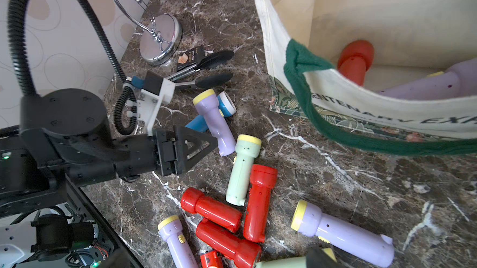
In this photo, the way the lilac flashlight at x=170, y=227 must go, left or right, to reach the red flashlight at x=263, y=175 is right.
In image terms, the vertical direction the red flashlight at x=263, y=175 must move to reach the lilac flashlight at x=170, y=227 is down.
